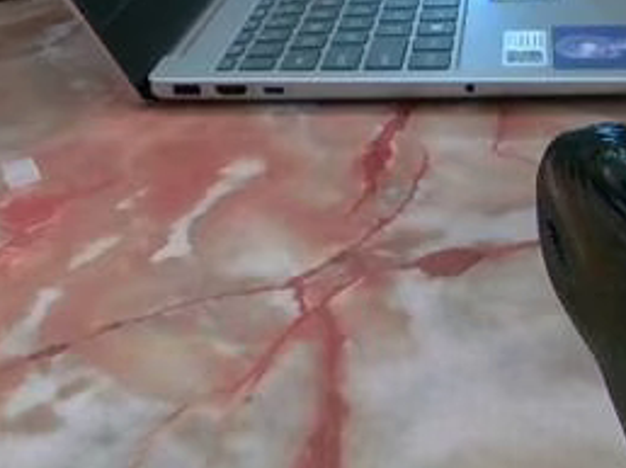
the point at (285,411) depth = 264 mm
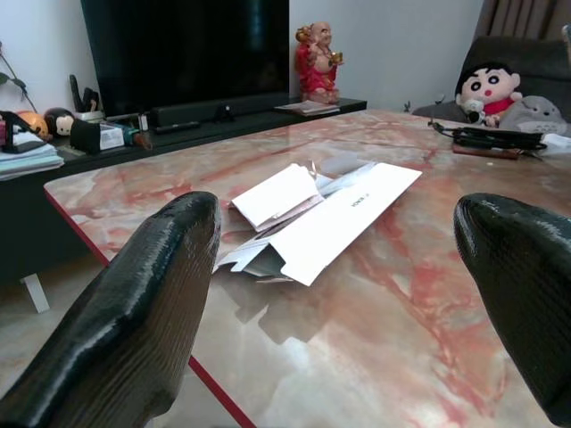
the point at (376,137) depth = 783 mm
